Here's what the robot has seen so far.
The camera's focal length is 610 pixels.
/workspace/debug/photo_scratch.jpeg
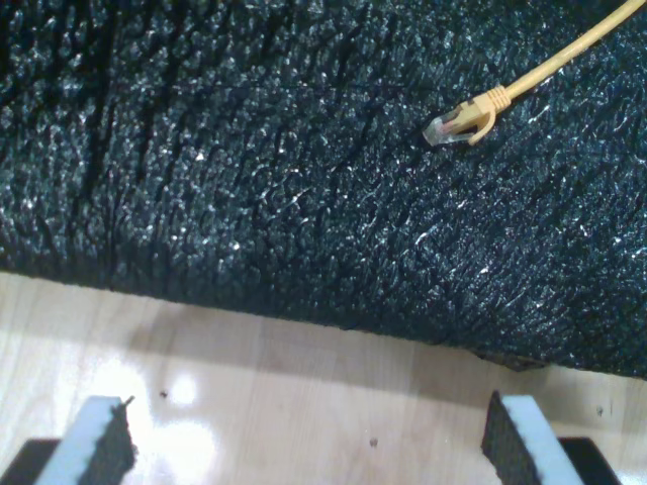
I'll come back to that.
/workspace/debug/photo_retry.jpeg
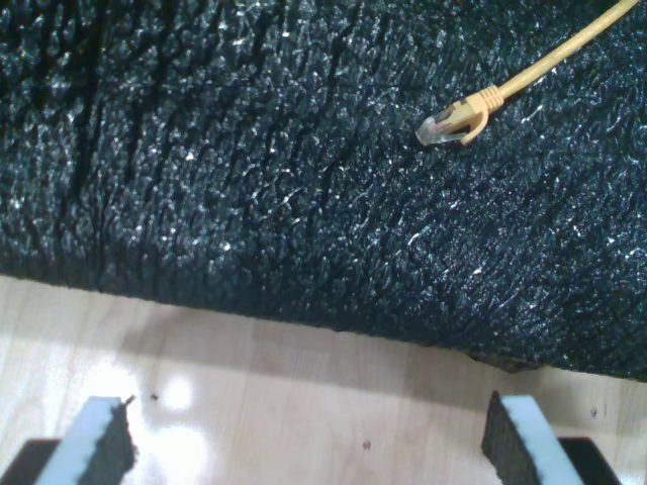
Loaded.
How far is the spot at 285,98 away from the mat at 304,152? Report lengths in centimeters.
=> 2.3 centimetres
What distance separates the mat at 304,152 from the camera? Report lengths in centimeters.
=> 23.8 centimetres
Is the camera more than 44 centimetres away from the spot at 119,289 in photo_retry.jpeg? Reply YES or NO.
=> NO
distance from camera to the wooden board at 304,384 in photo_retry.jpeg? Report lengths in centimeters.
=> 32.6 centimetres
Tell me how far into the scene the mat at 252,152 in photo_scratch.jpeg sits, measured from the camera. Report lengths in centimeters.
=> 23.7 centimetres
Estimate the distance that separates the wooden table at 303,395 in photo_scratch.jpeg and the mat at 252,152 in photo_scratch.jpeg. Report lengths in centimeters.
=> 14.7 centimetres
